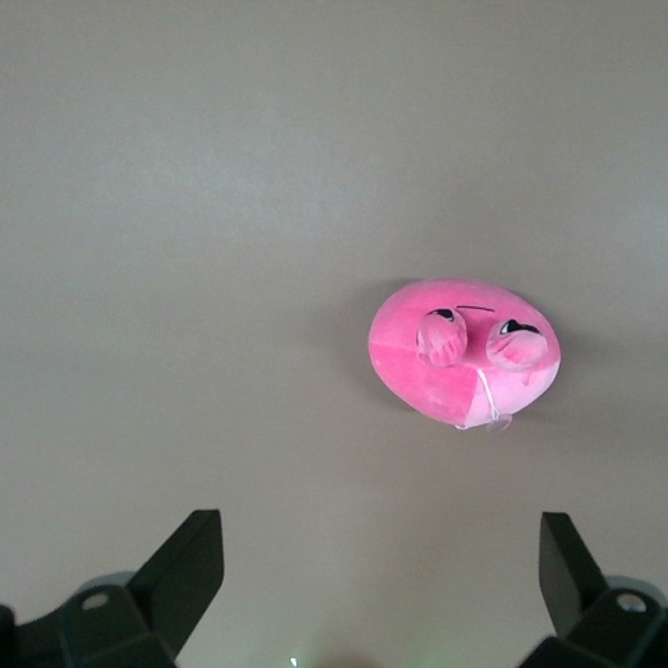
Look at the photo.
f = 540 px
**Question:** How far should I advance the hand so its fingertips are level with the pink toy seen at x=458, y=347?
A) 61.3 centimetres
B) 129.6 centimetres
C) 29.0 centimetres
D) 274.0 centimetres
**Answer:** C) 29.0 centimetres

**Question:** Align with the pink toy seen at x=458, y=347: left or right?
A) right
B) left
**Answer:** A) right

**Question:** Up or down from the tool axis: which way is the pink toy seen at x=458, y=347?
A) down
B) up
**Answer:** B) up

